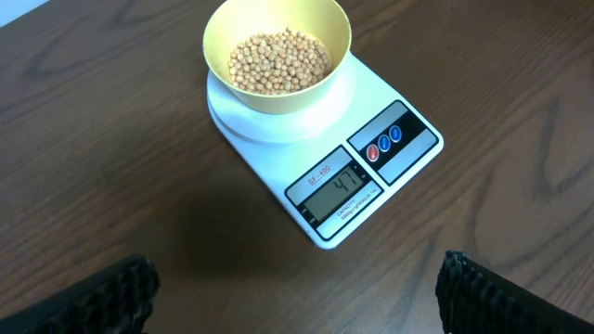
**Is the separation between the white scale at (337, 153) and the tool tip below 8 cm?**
Nope.

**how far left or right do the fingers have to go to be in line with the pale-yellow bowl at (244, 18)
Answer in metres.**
0.049 m left.

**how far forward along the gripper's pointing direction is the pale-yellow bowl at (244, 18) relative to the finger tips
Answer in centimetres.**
Approx. 23.1 cm.

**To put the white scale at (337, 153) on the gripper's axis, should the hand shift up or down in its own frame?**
Down.

